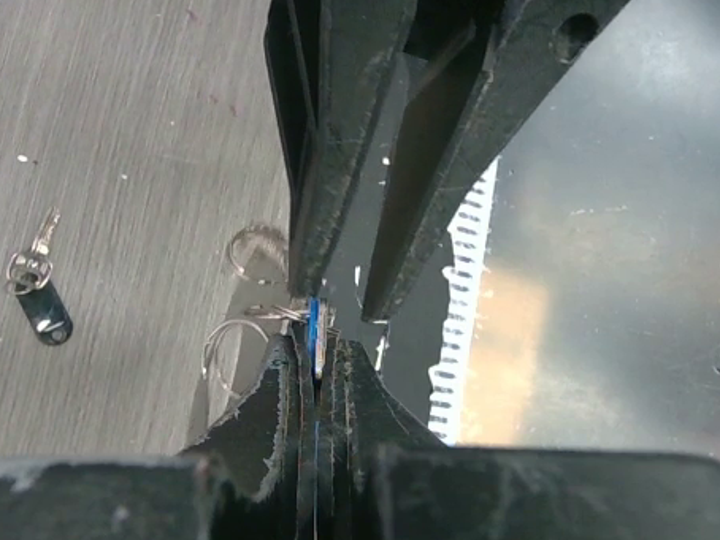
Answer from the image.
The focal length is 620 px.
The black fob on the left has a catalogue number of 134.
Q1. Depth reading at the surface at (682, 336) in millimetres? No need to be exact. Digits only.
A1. 532

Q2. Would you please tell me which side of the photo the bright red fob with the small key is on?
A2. The fob with the small key is black rather than bright red, and it is on the left side.

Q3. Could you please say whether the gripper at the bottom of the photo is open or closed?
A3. Closed, holding something

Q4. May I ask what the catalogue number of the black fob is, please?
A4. It is 134.

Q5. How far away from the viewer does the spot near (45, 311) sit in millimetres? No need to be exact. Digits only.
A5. 373

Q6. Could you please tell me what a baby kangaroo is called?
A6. A baby kangaroo is called a joey.

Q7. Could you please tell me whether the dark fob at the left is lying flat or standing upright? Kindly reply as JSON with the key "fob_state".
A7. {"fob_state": "lying flat"}

